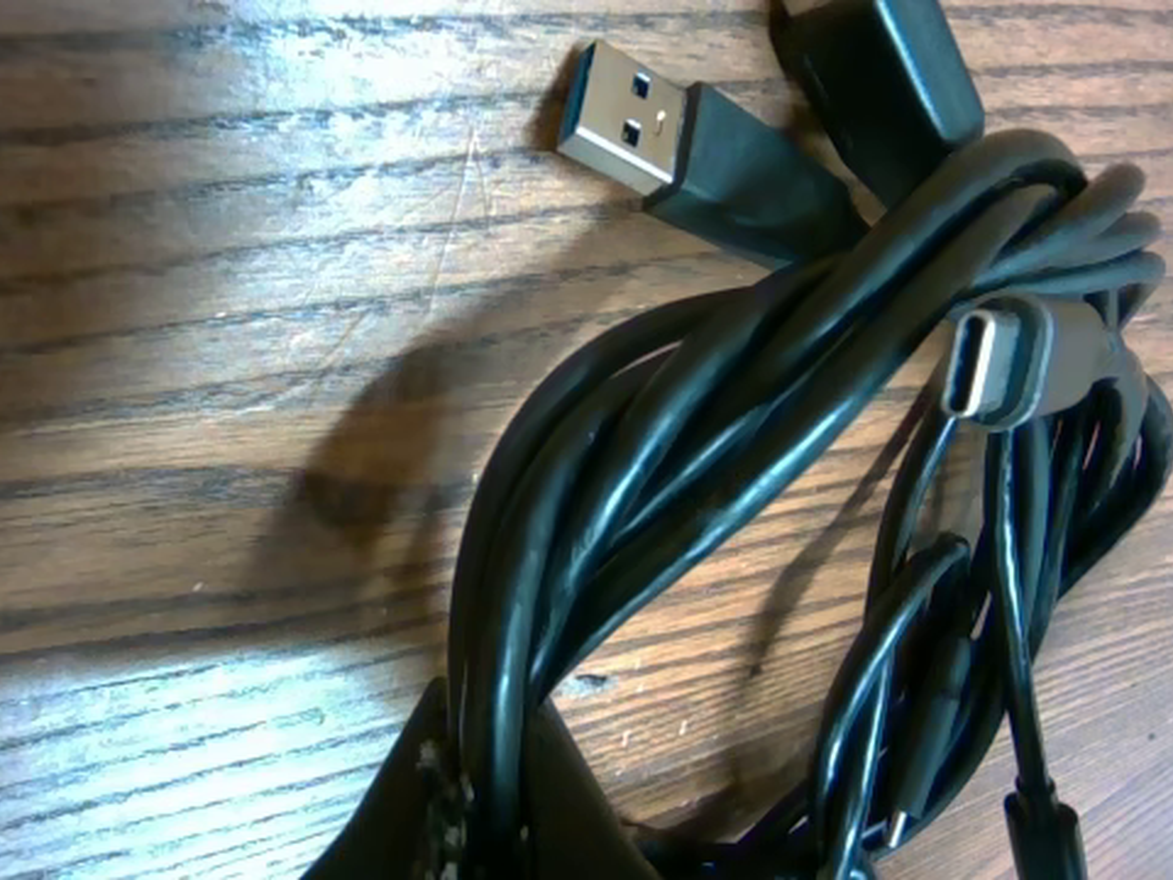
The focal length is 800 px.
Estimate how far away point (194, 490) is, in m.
0.085
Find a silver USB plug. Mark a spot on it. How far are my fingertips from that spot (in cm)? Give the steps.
Where the fingertips would meet: at (495, 722), depth ≈ 9.5 cm
Silver USB plug: at (624, 121), depth ≈ 8.8 cm
Ahead = object depth − fingertip depth = 8.8 − 9.5 = -0.7 cm
Right of the fingertips ≈ 1.4 cm
Down from the fingertips ≈ -6.9 cm
Total distance = √(ahead² + right² + down²) = √((-0.7)² + 1.4² + (-6.9)²) = 7.1 cm
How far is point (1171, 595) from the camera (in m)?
0.222
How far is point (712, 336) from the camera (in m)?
0.084
